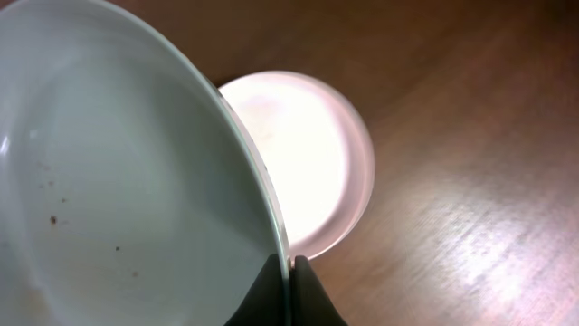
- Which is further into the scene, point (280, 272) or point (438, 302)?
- Point (438, 302)
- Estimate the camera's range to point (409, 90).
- 33.4 cm
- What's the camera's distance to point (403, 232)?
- 31.4 cm
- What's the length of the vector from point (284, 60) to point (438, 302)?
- 31.0 cm
